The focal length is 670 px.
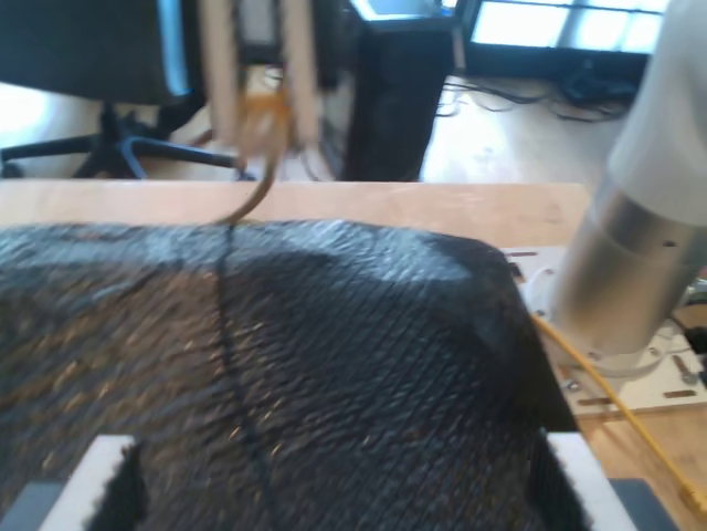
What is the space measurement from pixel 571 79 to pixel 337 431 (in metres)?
2.508

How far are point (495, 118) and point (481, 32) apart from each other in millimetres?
383

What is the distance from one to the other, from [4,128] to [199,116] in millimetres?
548

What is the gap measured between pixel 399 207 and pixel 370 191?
3.6 cm

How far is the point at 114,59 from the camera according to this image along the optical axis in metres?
1.179

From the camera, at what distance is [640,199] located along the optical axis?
1.518 feet

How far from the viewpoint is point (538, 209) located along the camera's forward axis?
71.8cm

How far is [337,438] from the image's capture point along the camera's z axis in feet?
1.302

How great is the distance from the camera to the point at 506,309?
0.491 metres

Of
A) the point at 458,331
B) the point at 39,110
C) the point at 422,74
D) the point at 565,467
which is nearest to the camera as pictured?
the point at 565,467

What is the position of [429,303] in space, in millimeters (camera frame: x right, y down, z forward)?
(53, 23, 475)

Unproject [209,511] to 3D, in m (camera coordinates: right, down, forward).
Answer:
(-0.078, 0.128, 0.362)

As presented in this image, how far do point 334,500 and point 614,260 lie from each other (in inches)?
10.94

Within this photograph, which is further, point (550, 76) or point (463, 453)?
point (550, 76)

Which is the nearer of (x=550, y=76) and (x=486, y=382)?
(x=486, y=382)

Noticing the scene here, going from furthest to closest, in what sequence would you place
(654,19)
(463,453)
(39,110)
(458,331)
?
(654,19)
(39,110)
(458,331)
(463,453)

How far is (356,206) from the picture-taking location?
2.238 ft

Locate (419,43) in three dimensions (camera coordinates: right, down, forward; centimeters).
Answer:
(15.2, -53.5, 160.1)

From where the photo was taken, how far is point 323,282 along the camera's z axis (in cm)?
47.8

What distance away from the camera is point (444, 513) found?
37.6cm

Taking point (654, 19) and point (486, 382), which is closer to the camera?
point (486, 382)

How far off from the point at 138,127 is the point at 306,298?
5.029ft

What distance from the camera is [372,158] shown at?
1.828 m
